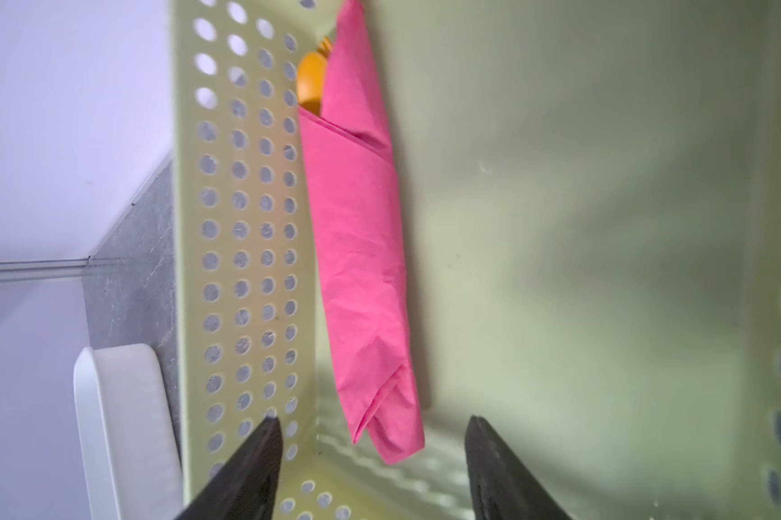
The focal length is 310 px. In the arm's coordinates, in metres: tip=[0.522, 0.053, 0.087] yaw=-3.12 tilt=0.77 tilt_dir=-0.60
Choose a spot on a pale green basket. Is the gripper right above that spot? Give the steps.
Pale green basket: pixel (599, 129)
Where the gripper would land: (457, 364)
Offset right in the image ≈ 0.054 m
Offset up in the image ≈ 0.095 m
Image right, in the arm's axes = (cos(yaw), sin(yaw)) = (cos(-3.12), sin(-3.12)) = (-1.000, -0.022)
Image up, in the arm's axes = (-sin(yaw), cos(yaw)) = (0.022, -1.000)
Move = offset right * image right + offset up * image up = 0.054 * (-1.000, -0.022) + 0.095 * (0.022, -1.000) = (-0.052, -0.096) m
Goal = tip + move = (0.522, 0.053) + (-0.052, -0.096) = (0.470, -0.043) m
Length of the move = sqrt((-0.052)^2 + (-0.096)^2) = 0.109 m
Lined up (within 0.02 m)? 0.109 >= 0.02, so no
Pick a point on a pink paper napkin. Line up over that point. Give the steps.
Pink paper napkin: pixel (345, 138)
Where the gripper would land: (457, 364)
Offset right in the image ≈ -0.050 m
Offset up in the image ≈ 0.106 m
Image right, in the arm's axes = (cos(yaw), sin(yaw)) = (cos(-3.12), sin(-3.12)) = (-1.000, -0.022)
Image up, in the arm's axes = (-sin(yaw), cos(yaw)) = (0.022, -1.000)
Move = offset right * image right + offset up * image up = -0.050 * (-1.000, -0.022) + 0.106 * (0.022, -1.000) = (0.052, -0.105) m
Goal = tip + move = (0.522, 0.053) + (0.052, -0.105) = (0.574, -0.052) m
Length of the move = sqrt(0.052^2 + (-0.105)^2) = 0.117 m
Lined up already (within 0.02 m)? 0.117 >= 0.02, so no
